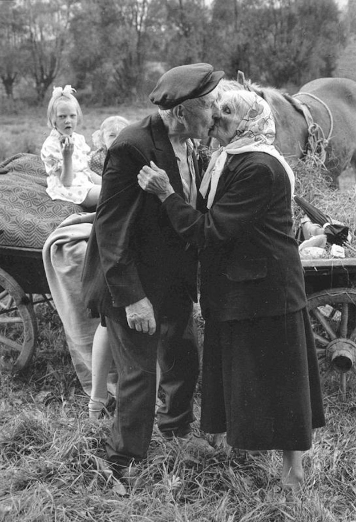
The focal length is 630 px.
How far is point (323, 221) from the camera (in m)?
3.334
